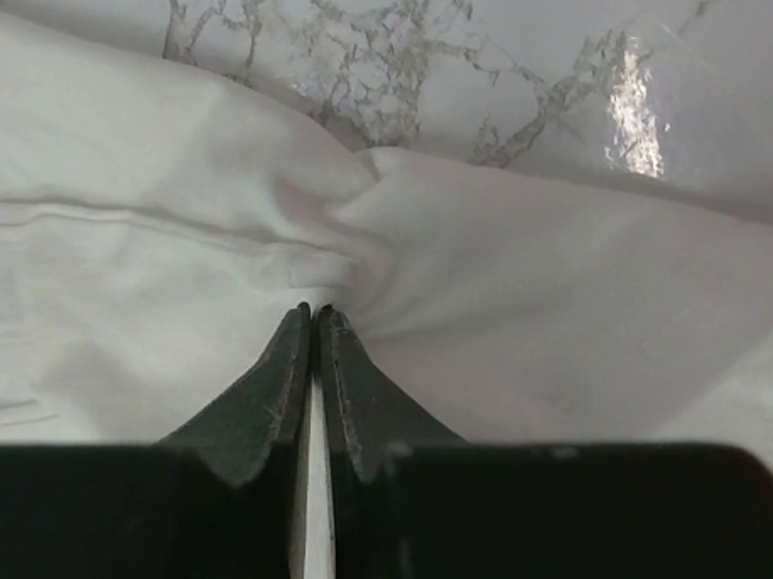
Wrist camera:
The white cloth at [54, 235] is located 9.1 centimeters from the end effector's fingertips.
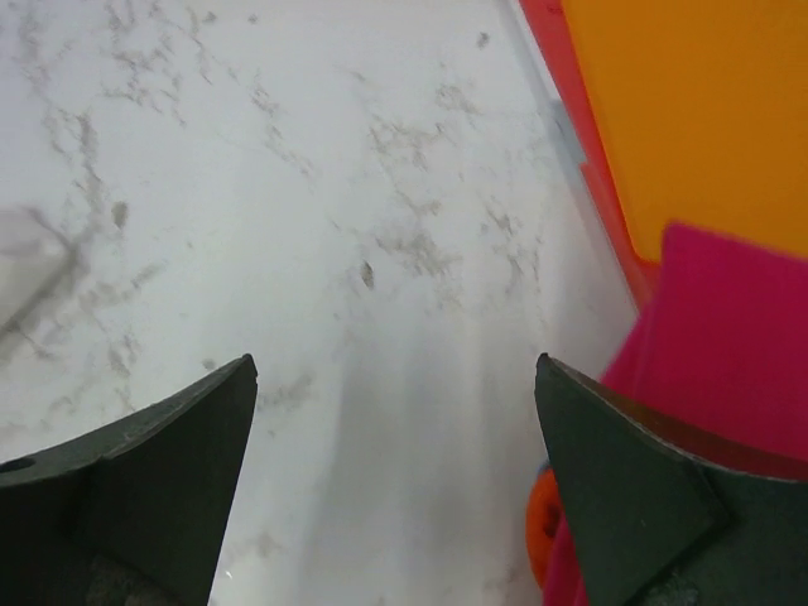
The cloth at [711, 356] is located 9.1 centimeters from the end effector's fingertips.
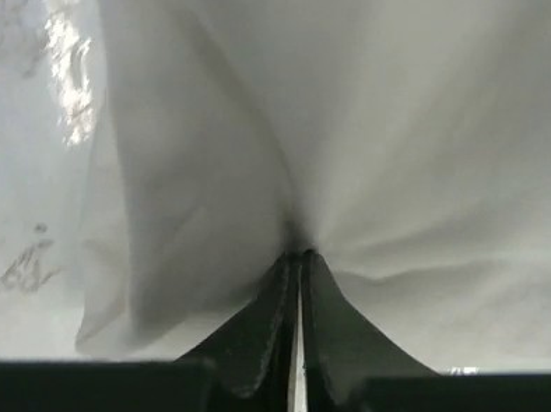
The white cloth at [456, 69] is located 6.7 centimeters from the end effector's fingertips.
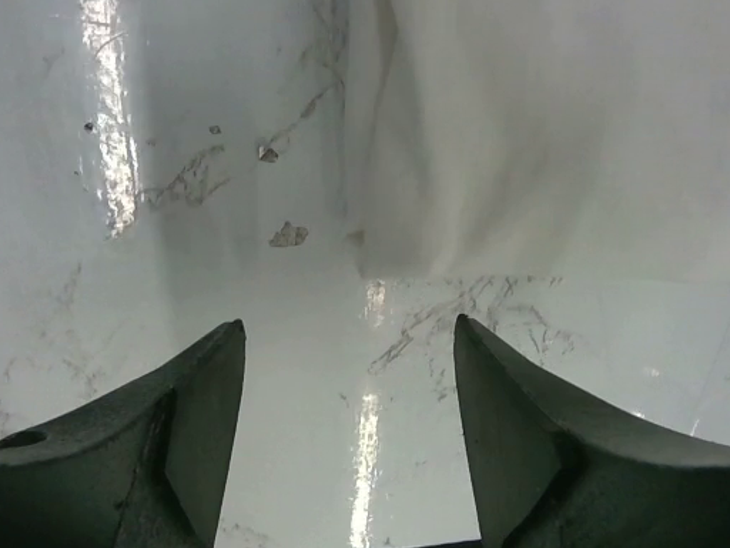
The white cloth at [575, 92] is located 8.9 centimeters from the end effector's fingertips.
